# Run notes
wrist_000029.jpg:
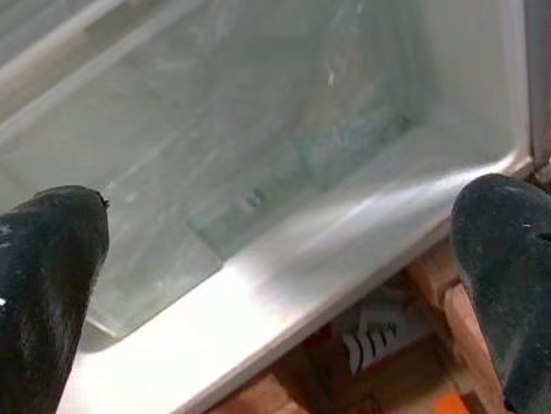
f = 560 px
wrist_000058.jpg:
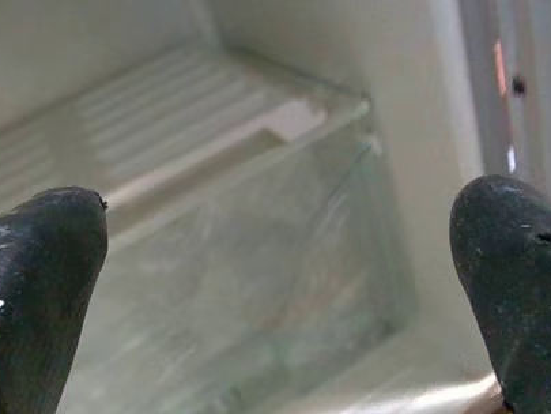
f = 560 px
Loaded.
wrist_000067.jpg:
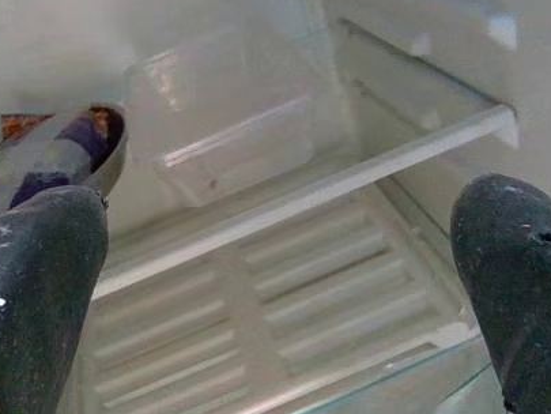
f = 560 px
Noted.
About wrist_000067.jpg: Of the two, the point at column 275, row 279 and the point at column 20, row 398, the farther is the point at column 275, row 279.
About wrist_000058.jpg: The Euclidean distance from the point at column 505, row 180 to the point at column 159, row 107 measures 35.3 centimeters.
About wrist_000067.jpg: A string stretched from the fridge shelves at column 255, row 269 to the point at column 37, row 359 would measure 42.1 centimeters.
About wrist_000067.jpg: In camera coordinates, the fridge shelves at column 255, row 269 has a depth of 49.2 centimeters.
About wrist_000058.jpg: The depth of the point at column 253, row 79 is 40.0 centimeters.
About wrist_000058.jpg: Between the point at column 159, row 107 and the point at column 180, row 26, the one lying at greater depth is the point at column 180, row 26.
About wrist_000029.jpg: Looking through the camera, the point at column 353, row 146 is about 46.7 centimeters away.
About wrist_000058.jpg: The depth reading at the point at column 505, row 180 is 9.4 centimeters.
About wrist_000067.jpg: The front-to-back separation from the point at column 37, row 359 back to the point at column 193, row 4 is 39.1 centimeters.
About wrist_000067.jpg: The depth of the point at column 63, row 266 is 7.9 centimeters.
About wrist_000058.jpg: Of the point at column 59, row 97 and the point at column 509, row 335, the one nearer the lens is the point at column 509, row 335.
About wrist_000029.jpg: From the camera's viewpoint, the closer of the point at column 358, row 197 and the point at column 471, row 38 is the point at column 471, row 38.
